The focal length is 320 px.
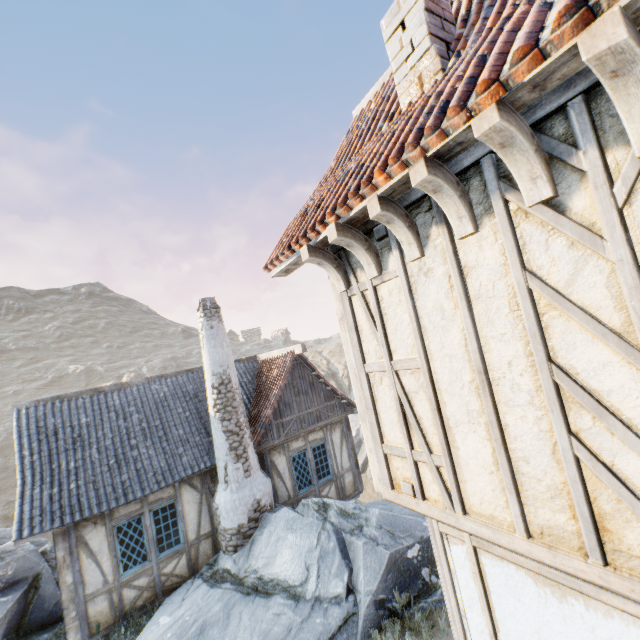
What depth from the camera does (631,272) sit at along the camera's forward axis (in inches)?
66.4

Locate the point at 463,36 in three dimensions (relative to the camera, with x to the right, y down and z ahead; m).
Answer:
(1.42, -2.80, 3.16)

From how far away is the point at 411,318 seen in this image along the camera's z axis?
9.73 ft

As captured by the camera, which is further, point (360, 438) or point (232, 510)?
point (360, 438)

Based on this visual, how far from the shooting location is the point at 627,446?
1.82 meters

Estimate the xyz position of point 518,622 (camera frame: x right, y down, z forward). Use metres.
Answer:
(1.96, 2.98, 3.15)

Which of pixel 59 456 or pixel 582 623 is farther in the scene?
pixel 59 456

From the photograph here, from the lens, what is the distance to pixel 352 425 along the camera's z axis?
39.9 metres

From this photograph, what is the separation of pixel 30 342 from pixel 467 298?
92643 mm

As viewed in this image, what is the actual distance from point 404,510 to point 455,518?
8.77 metres

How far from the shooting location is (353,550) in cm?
740

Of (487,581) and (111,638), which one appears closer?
(487,581)

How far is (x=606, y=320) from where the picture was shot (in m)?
1.83

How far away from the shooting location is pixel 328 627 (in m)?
6.33

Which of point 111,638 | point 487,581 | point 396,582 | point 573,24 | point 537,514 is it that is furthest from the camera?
point 111,638

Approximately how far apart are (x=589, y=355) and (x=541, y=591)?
2.52m

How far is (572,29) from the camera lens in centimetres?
139

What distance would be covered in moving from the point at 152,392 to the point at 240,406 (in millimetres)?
3525

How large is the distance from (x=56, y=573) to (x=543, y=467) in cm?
1344

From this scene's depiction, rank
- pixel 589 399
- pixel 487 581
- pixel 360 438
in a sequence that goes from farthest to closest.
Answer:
pixel 360 438
pixel 487 581
pixel 589 399

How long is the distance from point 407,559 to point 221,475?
5.40 meters

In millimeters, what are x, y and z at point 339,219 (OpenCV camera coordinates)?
(185, -953, 3033)

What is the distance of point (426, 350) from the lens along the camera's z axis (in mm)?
2916
